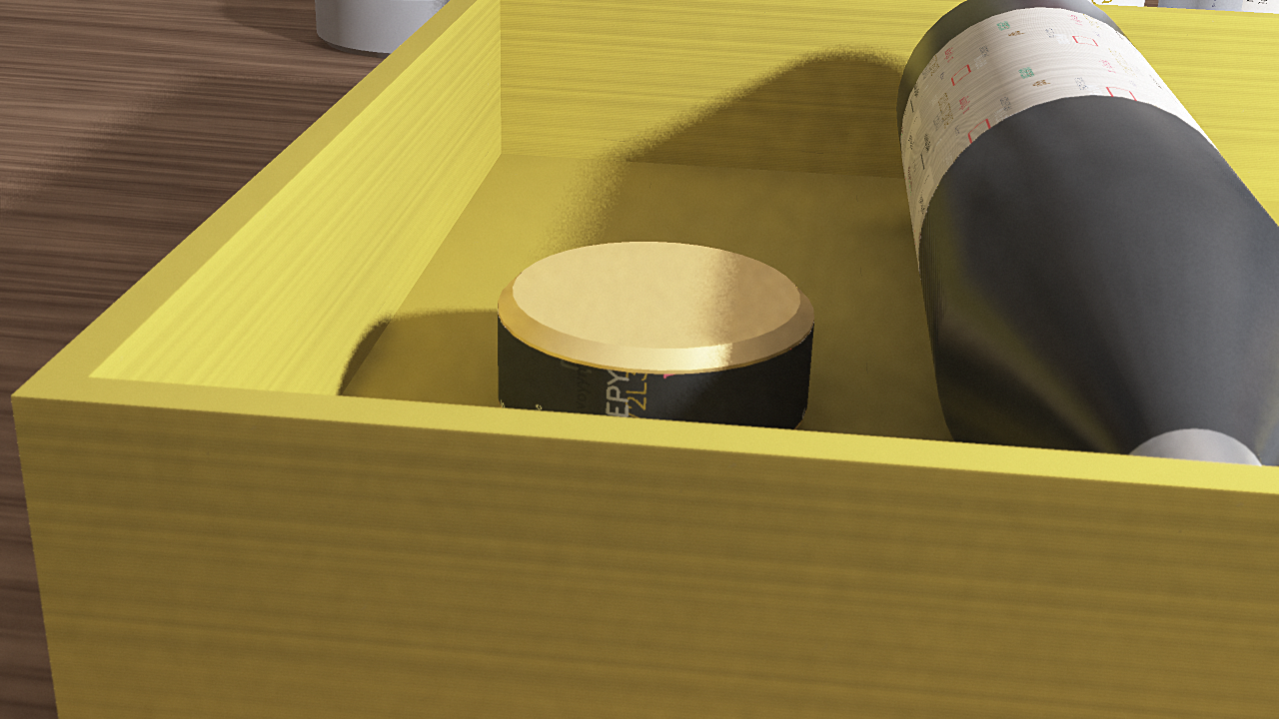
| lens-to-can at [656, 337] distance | 15 inches. |
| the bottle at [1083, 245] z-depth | 13 inches. |
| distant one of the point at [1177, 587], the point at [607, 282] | The point at [607, 282]. |
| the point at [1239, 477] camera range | 10 inches. |
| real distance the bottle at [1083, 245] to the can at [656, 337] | 4 inches. |
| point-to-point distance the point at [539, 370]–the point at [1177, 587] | 7 inches. |
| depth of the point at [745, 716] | 11 inches. |
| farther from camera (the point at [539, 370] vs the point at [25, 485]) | The point at [539, 370]. |
